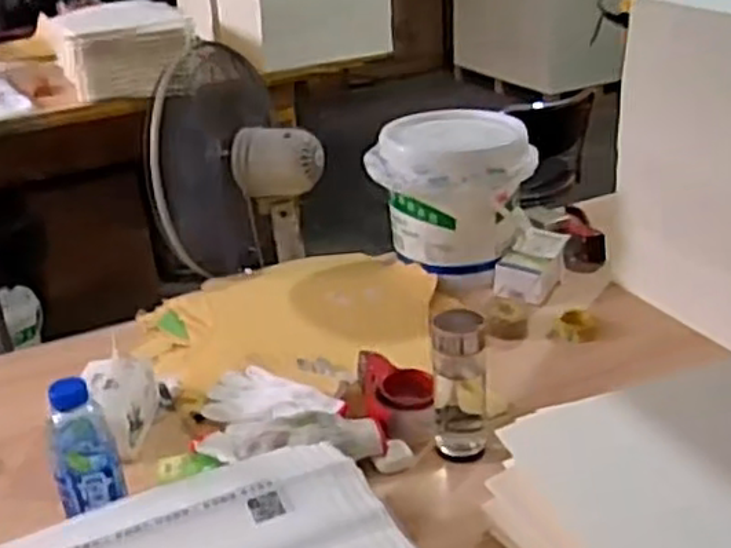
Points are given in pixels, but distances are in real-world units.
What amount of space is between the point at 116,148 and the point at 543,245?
5.255ft

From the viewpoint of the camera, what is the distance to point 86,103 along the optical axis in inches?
99.38

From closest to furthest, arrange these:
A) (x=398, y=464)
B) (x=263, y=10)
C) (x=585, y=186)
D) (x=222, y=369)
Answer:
(x=398, y=464), (x=222, y=369), (x=585, y=186), (x=263, y=10)

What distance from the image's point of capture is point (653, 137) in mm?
1285

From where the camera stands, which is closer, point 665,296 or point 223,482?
point 223,482

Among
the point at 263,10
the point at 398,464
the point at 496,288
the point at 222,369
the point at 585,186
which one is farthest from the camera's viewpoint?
the point at 263,10

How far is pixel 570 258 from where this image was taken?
1523mm

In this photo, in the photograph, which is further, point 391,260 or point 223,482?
point 391,260

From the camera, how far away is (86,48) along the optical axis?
8.179 ft

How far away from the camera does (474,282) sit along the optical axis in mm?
1382

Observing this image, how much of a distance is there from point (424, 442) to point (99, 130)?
5.939 ft

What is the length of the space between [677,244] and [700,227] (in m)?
0.056

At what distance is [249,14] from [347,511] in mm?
2185

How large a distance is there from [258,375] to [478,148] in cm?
50.4

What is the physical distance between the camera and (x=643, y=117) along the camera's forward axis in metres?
1.293

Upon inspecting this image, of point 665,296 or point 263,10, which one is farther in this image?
point 263,10

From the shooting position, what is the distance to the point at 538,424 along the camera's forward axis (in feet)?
2.998

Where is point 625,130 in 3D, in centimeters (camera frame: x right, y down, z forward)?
(40.2, -22.2, 133.4)

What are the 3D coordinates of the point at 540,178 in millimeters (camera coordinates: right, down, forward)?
(492, -269, 2430)

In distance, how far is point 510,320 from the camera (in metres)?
1.266

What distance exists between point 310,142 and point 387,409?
56.6 centimetres

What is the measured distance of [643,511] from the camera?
844 millimetres

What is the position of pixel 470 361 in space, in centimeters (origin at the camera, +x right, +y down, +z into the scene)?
(12.5, 10.4, 102.9)
